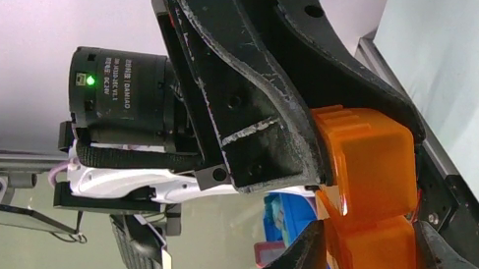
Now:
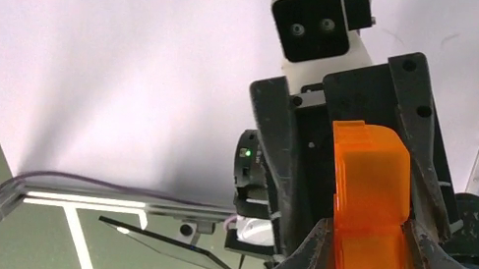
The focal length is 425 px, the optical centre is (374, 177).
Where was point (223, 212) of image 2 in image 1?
[47, 160]
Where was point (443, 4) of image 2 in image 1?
out of view
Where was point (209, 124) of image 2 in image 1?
[4, 46]
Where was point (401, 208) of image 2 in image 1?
moved
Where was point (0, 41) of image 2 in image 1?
out of view
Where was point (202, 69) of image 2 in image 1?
out of view
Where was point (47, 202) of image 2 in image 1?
out of view
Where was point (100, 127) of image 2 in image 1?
out of view
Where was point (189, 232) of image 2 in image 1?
out of view
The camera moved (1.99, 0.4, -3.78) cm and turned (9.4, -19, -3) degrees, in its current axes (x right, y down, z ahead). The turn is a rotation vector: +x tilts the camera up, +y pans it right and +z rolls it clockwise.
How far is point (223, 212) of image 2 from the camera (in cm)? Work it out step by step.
In image 1: (47, 160)
Lens distortion: too large to triangulate
Depth by eye ≈ 88.2 cm
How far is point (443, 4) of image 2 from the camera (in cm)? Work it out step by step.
In image 1: out of view, so can't triangulate
Depth by eye ≈ 68.6 cm
